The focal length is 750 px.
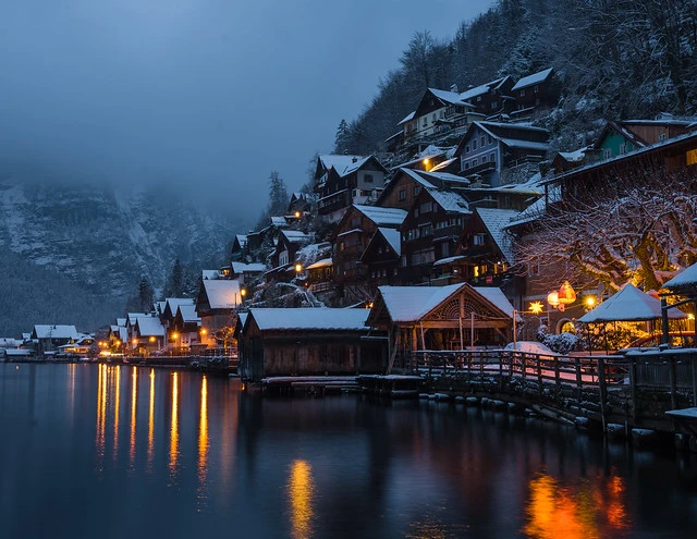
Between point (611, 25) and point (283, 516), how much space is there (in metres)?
71.1

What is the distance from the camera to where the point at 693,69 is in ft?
223

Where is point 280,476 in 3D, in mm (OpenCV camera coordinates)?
(-1828, 5558, 20062)

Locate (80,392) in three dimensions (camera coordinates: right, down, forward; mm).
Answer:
(-20645, 9464, 57438)

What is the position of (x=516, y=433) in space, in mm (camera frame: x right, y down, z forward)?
(6245, 6103, 27719)

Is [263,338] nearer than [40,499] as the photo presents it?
No

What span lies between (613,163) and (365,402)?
22.3 m

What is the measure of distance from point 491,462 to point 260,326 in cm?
3196

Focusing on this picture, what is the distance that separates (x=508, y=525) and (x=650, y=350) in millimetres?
11082

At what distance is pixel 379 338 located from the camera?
52.1 meters

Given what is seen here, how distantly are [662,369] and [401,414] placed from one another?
1570cm

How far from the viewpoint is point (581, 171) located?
1989 inches

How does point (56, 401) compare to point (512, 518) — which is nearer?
point (512, 518)

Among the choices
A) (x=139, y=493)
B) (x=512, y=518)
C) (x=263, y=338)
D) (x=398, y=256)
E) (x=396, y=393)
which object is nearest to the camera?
(x=512, y=518)

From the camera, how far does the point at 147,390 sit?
5862cm

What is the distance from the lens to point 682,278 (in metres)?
23.4

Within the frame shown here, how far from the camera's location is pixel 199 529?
578 inches

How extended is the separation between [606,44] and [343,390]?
47.3m

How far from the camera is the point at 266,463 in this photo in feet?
72.9

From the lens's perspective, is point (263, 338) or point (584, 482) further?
point (263, 338)

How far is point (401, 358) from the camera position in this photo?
48.9 metres

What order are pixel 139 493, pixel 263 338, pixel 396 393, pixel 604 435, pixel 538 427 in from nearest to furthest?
pixel 139 493, pixel 604 435, pixel 538 427, pixel 396 393, pixel 263 338

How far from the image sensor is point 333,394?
1930 inches
